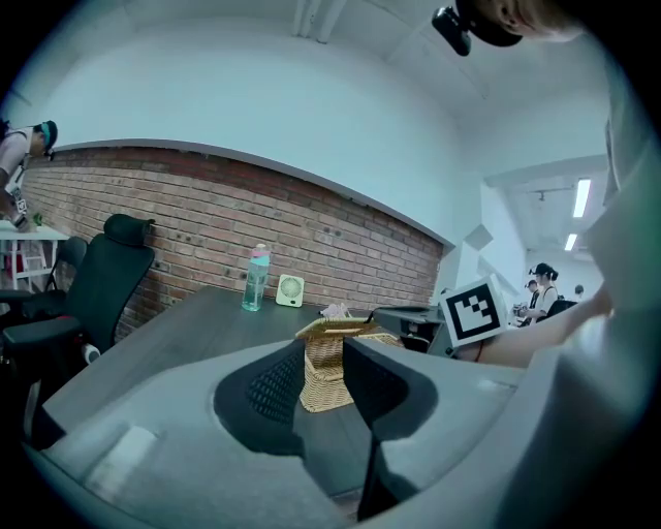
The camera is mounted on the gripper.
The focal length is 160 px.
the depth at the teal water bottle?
The teal water bottle sits 23.3in from the camera.
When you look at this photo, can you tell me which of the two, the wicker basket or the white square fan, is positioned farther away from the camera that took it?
Looking at the wicker basket and the white square fan, the one further back is the white square fan.
